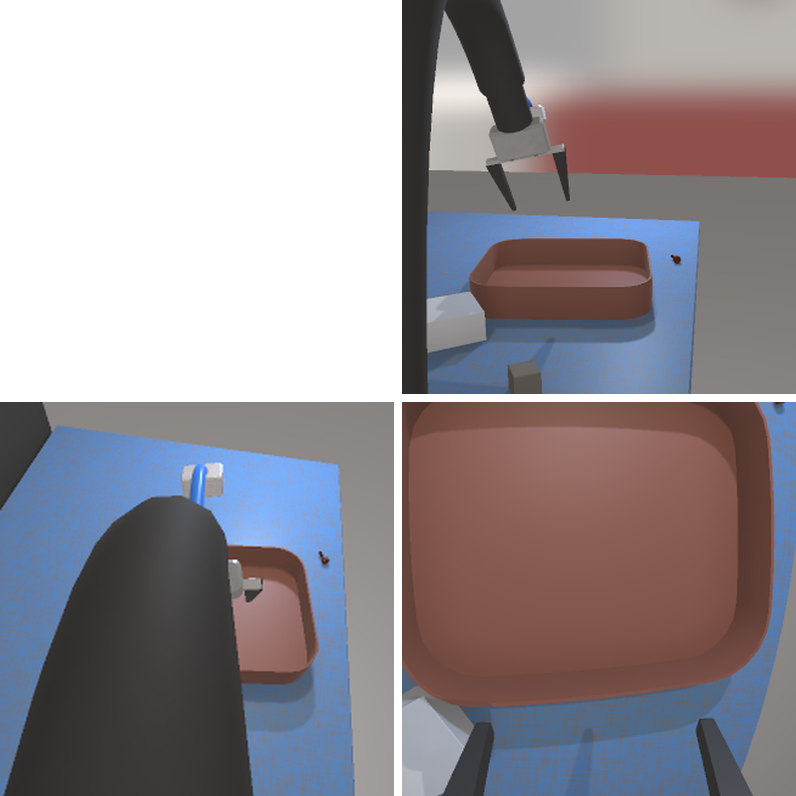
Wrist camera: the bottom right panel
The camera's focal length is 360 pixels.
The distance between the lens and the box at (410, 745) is 23.2 centimetres.
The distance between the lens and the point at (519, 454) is 24.7 centimetres.
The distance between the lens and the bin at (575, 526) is 26.6 centimetres.
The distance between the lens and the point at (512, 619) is 27.0 centimetres.
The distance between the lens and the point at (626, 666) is 29.4 centimetres.
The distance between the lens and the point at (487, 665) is 27.2 centimetres.
